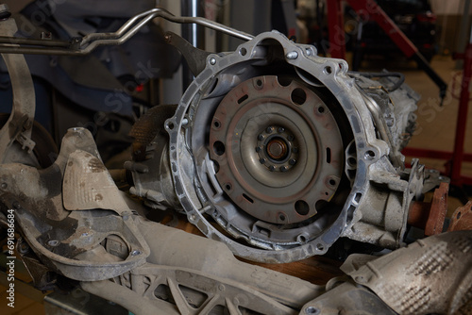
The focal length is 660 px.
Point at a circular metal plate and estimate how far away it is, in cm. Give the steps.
Location: (277, 149)
Edge pixels: (248, 81), (305, 219)
Span in pixels = sqrt((305 - 248)**2 + (219 - 81)**2) = 149 px
Physical span ~ 27.5 cm
Depth = focal length * physical span / span in pixels = 660 * 27.5 / 149 = 121.8 cm
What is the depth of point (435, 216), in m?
1.128
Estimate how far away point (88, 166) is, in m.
1.275
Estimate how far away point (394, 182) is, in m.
1.095
